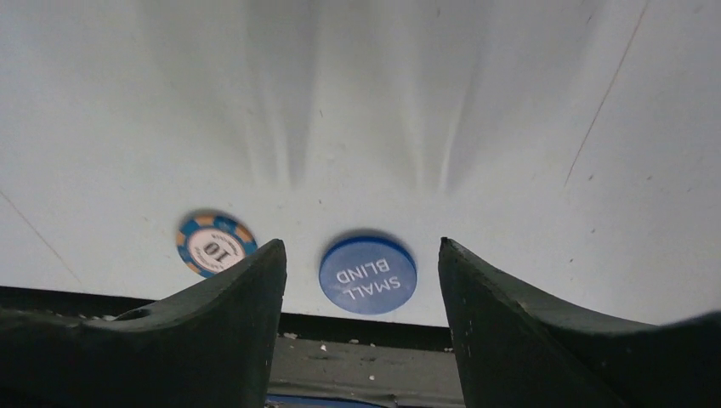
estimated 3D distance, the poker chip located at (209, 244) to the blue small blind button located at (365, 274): 8cm
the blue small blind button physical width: 5cm
